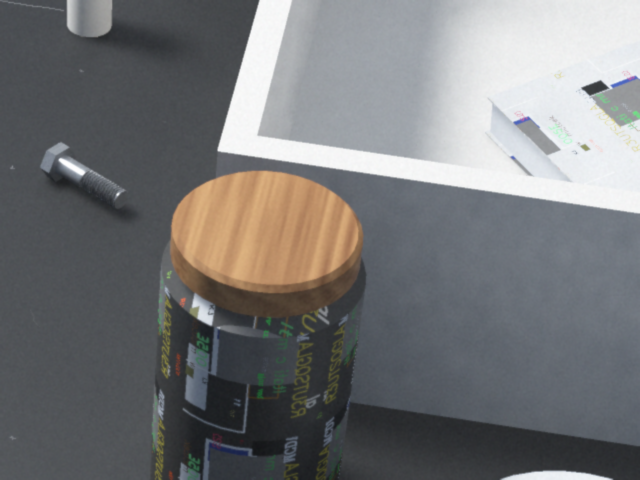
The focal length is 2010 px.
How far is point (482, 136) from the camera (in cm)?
99.8
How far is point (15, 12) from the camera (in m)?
1.05
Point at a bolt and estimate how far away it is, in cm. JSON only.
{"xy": [81, 176], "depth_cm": 93.0}
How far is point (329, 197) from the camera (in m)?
0.73
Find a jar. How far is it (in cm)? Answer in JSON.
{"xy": [257, 331], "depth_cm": 69.6}
